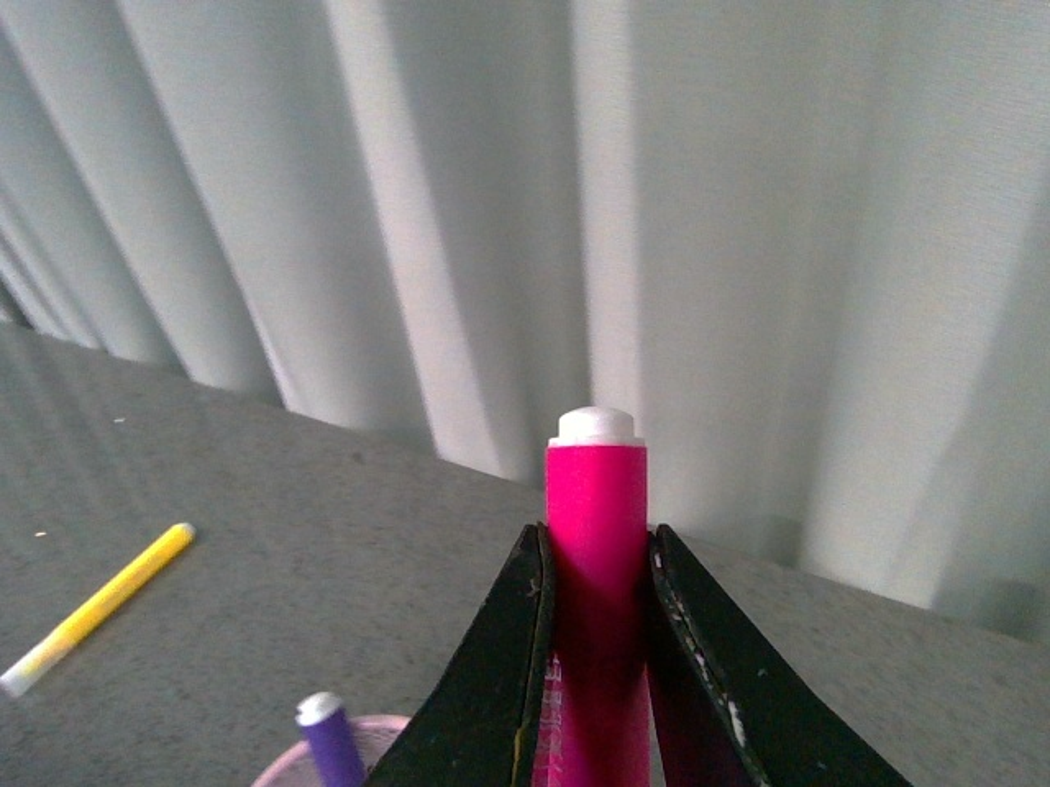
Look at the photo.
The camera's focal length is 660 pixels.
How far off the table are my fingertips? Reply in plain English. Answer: The fingertips are 9.9 in off the table.
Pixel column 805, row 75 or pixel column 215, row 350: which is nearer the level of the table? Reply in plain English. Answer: Of pixel column 805, row 75 and pixel column 215, row 350, pixel column 215, row 350 is lower.
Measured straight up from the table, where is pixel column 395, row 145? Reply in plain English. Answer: Relative to the table, the height of pixel column 395, row 145 is 9.7 in.
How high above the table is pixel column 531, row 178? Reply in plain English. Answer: Measured up from the table, pixel column 531, row 178 is at 8.3 in.
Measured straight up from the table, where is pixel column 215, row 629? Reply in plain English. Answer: Pixel column 215, row 629 is 0.0 in above the table.
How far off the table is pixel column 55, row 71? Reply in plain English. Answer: Pixel column 55, row 71 is 11.6 in above the table.
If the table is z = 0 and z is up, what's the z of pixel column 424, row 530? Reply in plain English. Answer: Measured up from the table, pixel column 424, row 530 is at 0.0 in.
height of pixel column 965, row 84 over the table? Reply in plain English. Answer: Pixel column 965, row 84 is 10.7 in above the table.
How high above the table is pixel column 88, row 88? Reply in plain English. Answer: Pixel column 88, row 88 is 11.1 in above the table.
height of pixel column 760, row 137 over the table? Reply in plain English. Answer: Measured up from the table, pixel column 760, row 137 is at 9.6 in.
